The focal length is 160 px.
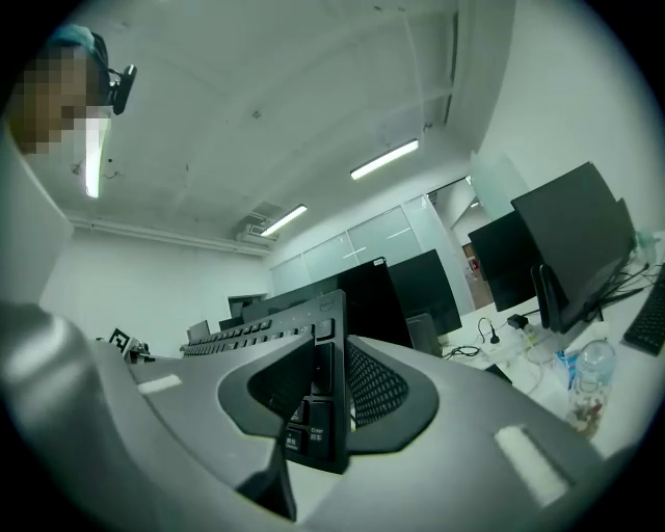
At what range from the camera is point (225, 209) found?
9.299 ft

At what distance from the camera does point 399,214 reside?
2.67 m

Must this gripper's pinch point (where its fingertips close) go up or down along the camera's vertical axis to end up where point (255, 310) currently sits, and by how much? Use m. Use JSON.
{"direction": "down", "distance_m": 0.136}

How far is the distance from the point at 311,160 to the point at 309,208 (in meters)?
1.25

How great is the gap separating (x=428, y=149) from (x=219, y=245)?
15.271 ft

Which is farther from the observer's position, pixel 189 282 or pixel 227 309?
pixel 227 309

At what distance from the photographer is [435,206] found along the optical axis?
2444mm

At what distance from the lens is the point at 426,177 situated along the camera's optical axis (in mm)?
2472

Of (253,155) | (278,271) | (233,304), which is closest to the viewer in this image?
(253,155)

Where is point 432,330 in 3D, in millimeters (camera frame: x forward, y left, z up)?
(446, -331, -232)

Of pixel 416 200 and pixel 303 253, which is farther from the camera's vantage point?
pixel 303 253

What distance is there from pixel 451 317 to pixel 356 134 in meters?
3.03

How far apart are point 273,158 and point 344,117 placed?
52.27 inches

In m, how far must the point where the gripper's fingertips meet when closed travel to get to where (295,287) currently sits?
3.59

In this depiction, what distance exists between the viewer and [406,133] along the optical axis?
2418 millimetres

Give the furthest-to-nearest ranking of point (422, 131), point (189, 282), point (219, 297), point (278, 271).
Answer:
point (278, 271) → point (219, 297) → point (189, 282) → point (422, 131)

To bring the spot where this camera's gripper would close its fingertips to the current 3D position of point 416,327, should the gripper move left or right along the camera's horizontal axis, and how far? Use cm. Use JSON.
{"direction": "right", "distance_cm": 27.7}

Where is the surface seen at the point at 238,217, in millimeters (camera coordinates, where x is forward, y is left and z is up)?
(3212, 2170, 999)

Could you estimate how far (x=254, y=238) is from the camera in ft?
11.52

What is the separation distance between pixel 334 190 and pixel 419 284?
3.15 meters

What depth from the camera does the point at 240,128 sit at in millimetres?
1559

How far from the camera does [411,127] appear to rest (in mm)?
2287

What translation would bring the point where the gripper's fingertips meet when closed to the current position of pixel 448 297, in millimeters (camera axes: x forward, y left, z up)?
(464, -496, -102)

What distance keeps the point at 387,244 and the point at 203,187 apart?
345.7 cm

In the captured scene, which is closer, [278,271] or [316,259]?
[316,259]

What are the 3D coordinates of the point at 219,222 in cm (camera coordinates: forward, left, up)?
(312.9, 263.3, 89.2)

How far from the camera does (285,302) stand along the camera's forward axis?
48.6 centimetres
